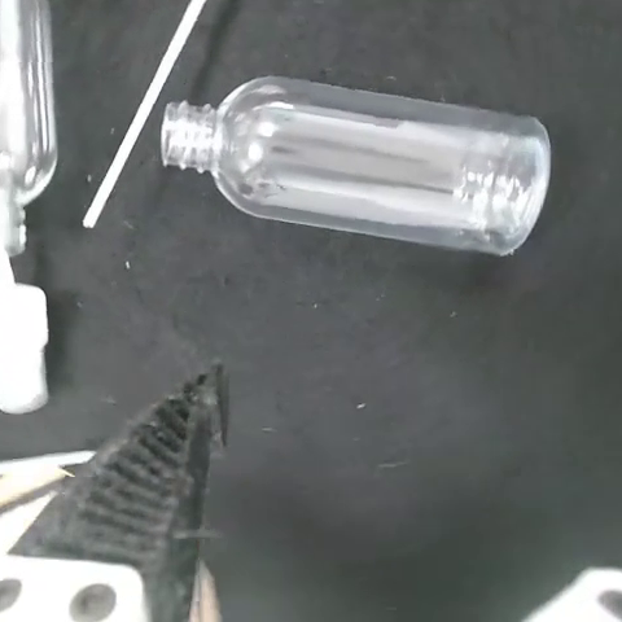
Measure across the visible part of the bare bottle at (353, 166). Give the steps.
Actual span ~ 4.6 cm
Edge pixels: (343, 230), (365, 92)
Apparent span = sqrt((365 - 343)**2 + (230 - 92)**2) = 140 px
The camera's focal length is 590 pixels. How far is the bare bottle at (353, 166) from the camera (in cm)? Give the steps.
Depth = focal length * actual span / apparent span = 590 * 4.6 / 140 = 19.4 cm
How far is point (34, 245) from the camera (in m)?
0.21
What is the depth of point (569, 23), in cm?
19.5
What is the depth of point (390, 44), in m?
0.19
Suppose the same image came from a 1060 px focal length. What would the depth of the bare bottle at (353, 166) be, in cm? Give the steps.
Depth = focal length * actual span / apparent span = 1060 * 4.6 / 140 = 34.8 cm
